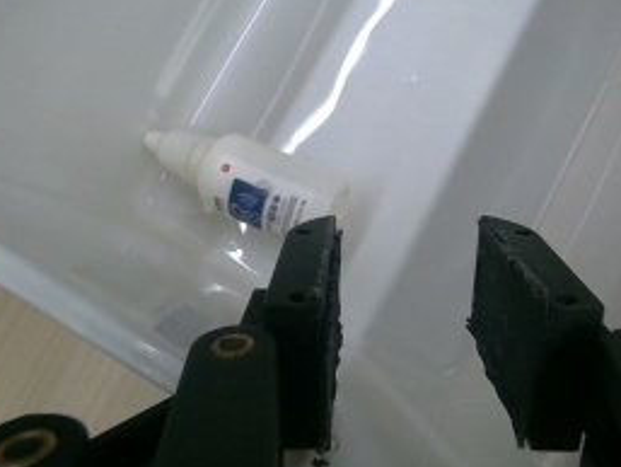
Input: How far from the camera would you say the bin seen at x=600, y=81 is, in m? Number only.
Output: 0.206
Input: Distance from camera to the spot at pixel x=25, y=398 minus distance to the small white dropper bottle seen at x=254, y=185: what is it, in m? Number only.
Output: 0.036
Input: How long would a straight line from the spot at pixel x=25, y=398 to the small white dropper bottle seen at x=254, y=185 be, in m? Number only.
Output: 0.137
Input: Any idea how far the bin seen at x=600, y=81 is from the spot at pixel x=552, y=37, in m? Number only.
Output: 0.028
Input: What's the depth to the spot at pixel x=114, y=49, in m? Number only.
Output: 0.199
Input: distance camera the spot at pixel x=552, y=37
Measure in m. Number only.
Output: 0.212
